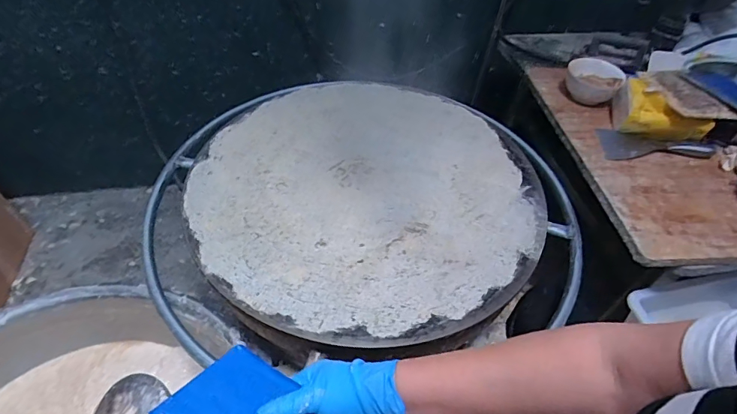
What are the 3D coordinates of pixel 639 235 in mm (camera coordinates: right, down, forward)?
(433, 45, 670)

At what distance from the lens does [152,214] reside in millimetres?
668

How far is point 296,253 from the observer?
1.956 ft

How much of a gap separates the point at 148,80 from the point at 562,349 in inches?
48.27

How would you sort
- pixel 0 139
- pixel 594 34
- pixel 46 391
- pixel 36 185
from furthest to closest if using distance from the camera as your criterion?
pixel 36 185 → pixel 0 139 → pixel 594 34 → pixel 46 391

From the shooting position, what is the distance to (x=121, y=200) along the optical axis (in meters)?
1.401

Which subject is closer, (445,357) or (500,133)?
(445,357)

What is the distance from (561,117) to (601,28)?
399 millimetres

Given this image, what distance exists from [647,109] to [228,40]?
1.017 meters

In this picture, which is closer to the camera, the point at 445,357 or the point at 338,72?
the point at 445,357

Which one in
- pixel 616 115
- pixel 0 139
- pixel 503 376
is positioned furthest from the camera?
pixel 0 139

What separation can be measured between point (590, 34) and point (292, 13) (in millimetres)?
796

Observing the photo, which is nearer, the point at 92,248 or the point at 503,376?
the point at 503,376

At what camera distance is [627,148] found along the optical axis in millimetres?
811

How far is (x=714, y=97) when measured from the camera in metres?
0.790

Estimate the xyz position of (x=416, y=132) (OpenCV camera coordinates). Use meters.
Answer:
(0.090, -0.139, 0.777)

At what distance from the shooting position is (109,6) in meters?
1.001

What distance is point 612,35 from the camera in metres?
1.077

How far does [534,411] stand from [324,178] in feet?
1.517

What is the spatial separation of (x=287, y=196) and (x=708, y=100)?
31.22 inches

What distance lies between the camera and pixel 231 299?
1.779ft

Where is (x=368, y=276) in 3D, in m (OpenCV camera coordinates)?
(-0.001, 0.095, 0.575)

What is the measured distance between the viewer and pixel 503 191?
2.286 feet
